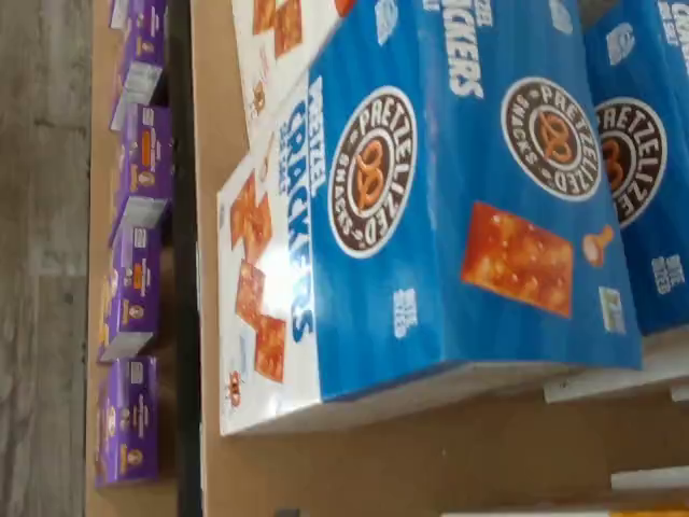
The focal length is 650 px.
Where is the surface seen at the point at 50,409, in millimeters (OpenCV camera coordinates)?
(-446, 205, 960)

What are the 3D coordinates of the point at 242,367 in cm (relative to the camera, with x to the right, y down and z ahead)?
(-5.3, 4.7, 31.3)

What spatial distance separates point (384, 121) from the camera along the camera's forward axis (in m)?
0.212

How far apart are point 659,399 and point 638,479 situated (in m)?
0.094

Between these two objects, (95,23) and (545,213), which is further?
(95,23)

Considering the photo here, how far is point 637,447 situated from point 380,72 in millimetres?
364

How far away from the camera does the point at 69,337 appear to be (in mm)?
1003

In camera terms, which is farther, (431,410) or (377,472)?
(431,410)

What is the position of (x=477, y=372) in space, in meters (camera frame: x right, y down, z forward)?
(0.036, 0.030, 0.189)

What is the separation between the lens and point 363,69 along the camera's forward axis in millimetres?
229

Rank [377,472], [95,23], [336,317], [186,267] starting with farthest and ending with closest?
[95,23], [186,267], [377,472], [336,317]

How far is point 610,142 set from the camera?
0.898 feet

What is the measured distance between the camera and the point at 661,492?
1.054 ft

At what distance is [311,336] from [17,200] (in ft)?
3.133

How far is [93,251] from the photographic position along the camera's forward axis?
99.7cm

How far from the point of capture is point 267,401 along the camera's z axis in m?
0.280

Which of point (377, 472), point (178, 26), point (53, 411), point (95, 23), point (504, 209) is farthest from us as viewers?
point (95, 23)

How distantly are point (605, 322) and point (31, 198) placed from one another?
1047 mm

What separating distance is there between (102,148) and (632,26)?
94.2 centimetres

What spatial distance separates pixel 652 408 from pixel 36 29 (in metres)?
1.150

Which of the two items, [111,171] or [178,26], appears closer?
[178,26]

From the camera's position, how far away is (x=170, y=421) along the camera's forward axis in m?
0.960

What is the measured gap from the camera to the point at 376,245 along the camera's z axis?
8.11 inches
